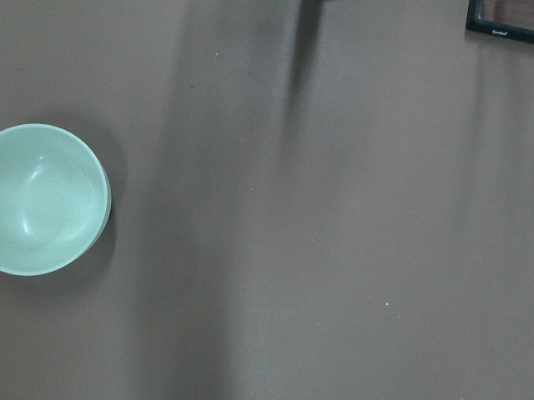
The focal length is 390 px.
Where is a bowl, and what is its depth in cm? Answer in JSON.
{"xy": [54, 183], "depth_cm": 39.2}
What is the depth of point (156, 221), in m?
0.398
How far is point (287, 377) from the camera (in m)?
0.389
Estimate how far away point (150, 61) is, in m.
0.411
